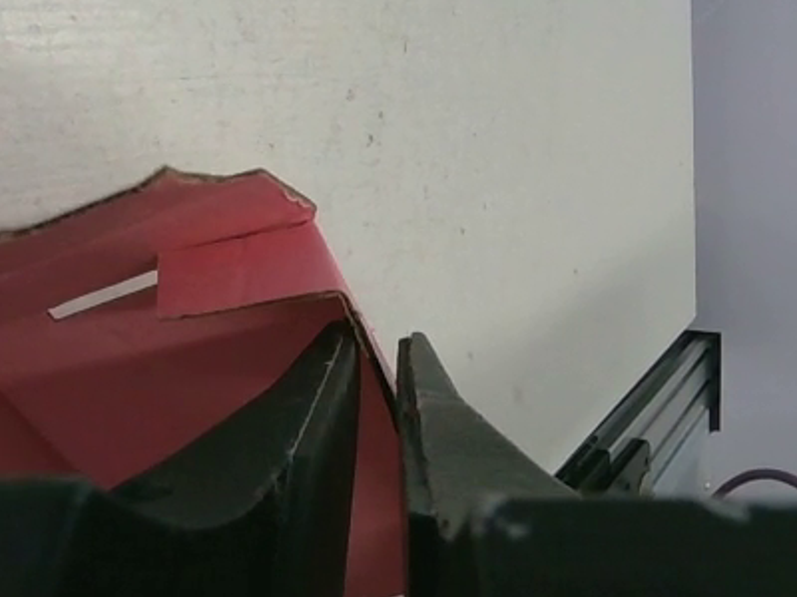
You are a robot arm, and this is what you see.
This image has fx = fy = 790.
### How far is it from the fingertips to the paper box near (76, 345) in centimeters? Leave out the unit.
6.0

